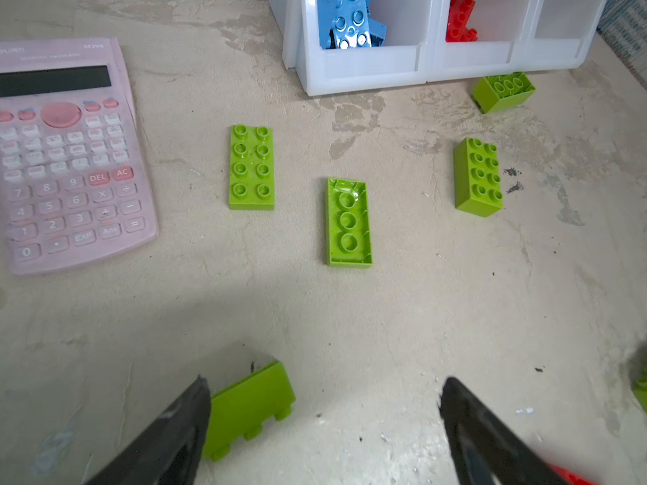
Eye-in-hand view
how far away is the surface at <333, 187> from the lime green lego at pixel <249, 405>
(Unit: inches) 6in
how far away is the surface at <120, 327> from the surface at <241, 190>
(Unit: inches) 4in
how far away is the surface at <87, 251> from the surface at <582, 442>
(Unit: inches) 14in
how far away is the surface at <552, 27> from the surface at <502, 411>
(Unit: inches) 17in
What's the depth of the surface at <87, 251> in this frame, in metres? 0.16m
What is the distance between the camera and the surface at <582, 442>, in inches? 8in
